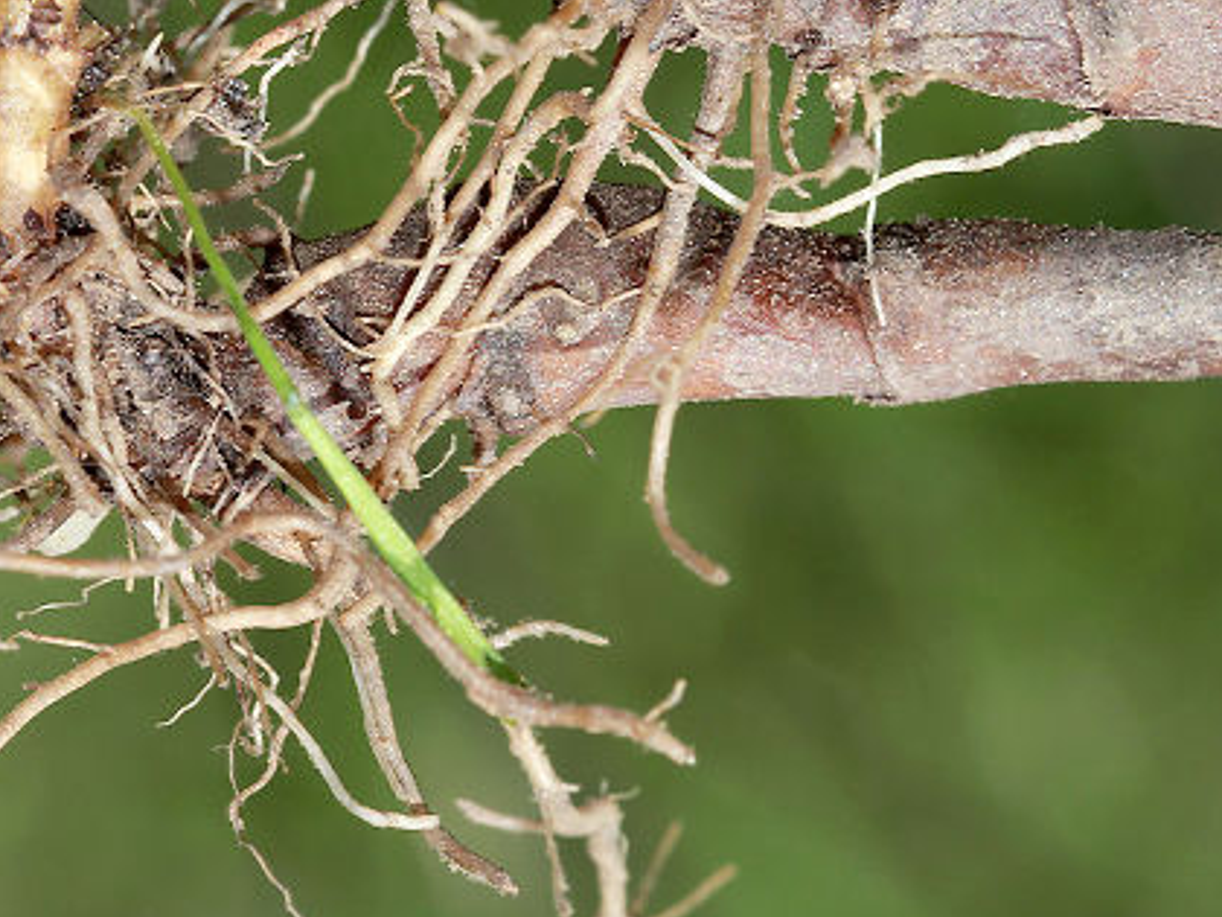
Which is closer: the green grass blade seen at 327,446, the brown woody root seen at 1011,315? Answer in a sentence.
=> The green grass blade seen at 327,446 and the brown woody root seen at 1011,315 differ in depth, and the closer of them is the green grass blade.
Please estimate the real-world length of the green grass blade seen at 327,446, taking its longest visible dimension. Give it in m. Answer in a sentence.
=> The longest visible dimension of the green grass blade seen at 327,446 is 0.043 meters.
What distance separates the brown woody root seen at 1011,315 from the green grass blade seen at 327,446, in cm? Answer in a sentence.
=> The brown woody root seen at 1011,315 and the green grass blade seen at 327,446 are 5.1 centimeters apart.
